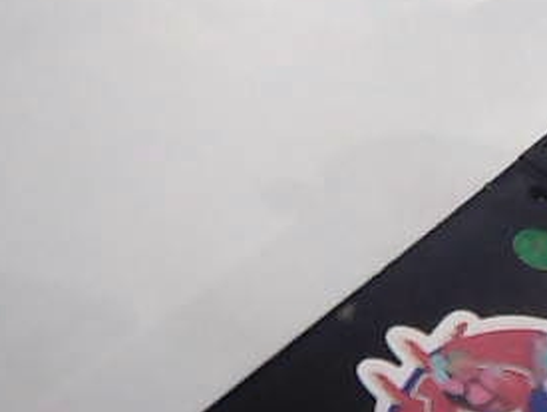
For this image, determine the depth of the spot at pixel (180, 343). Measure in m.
Around 0.172 meters.
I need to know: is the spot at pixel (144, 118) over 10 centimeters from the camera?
Yes.
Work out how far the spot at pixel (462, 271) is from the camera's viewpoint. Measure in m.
Around 0.165 meters.
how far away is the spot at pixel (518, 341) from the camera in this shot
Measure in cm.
Around 15.8 centimeters.
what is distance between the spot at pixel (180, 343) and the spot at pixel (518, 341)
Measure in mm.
Around 63 millimeters.
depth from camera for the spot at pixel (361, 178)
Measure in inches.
Around 8.2 inches.
